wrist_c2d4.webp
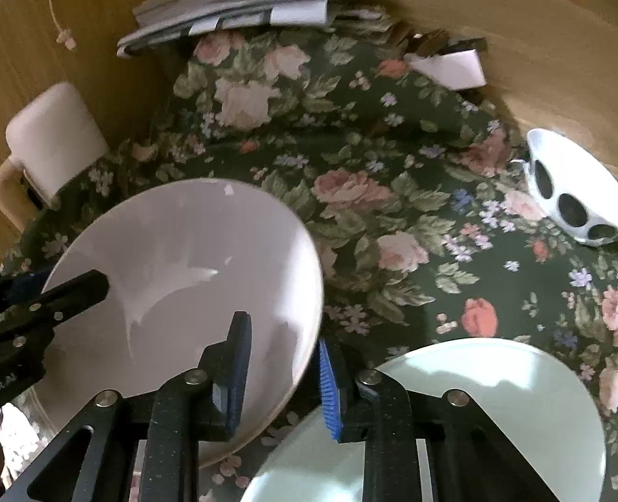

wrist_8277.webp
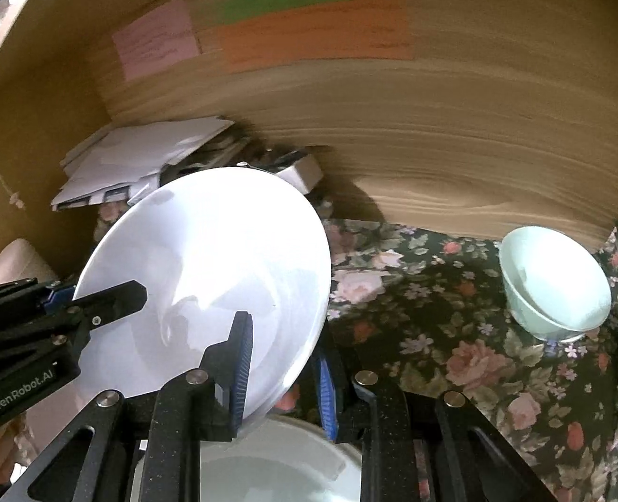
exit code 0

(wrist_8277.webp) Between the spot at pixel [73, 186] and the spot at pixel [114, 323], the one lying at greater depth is the spot at pixel [73, 186].
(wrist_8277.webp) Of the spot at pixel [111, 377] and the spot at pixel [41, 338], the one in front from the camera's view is the spot at pixel [41, 338].
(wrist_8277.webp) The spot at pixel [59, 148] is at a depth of 29.7 cm.
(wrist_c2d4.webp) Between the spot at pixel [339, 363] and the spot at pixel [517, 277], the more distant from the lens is the spot at pixel [517, 277].
